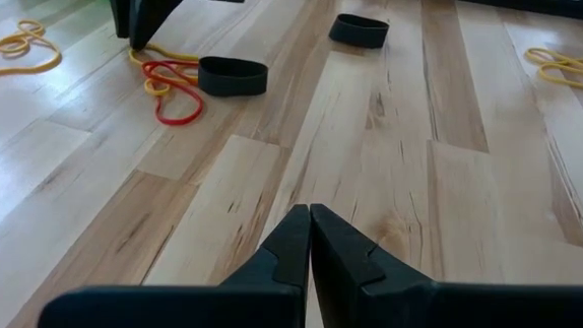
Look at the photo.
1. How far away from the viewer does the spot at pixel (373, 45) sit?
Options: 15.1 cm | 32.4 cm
32.4 cm
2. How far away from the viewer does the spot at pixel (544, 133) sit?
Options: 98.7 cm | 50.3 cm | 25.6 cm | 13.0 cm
25.6 cm
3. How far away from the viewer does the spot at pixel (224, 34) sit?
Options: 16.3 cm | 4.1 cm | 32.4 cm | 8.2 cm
32.4 cm
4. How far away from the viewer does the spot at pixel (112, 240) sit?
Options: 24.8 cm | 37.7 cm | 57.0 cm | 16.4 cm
16.4 cm
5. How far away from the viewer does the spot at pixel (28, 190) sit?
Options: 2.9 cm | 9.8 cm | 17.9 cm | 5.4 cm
17.9 cm
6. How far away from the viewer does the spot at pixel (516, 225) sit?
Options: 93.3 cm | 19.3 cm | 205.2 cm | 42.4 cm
19.3 cm
